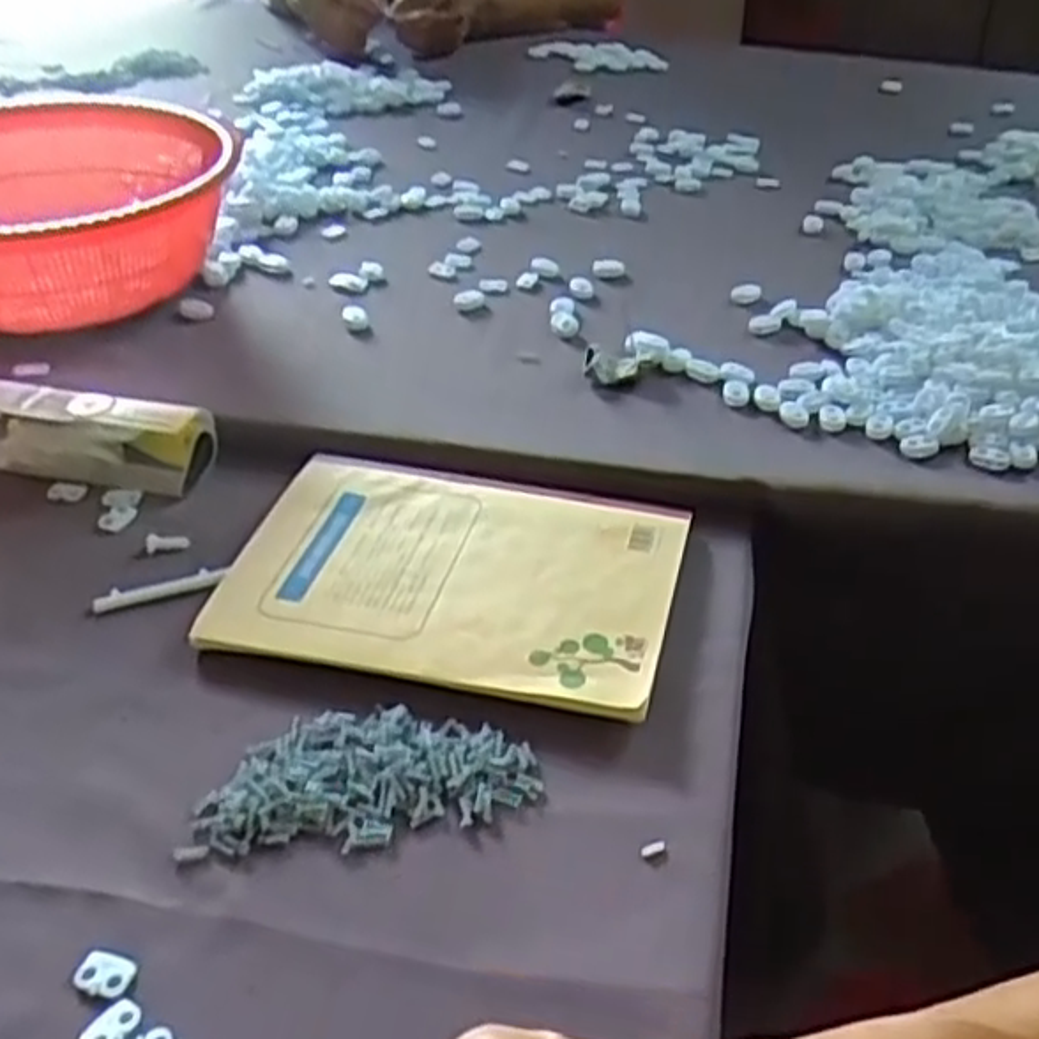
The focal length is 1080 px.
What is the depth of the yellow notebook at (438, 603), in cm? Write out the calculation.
Edge pixels: (239, 551), (667, 622)
Actual size ≈ 20.8 cm
Size in the image = √((667 - 239)² + (622 - 551)²) = 434 px
Distance = focal length × actual size / size in the image = 1080 × 20.8 / 434 = 51.8 cm
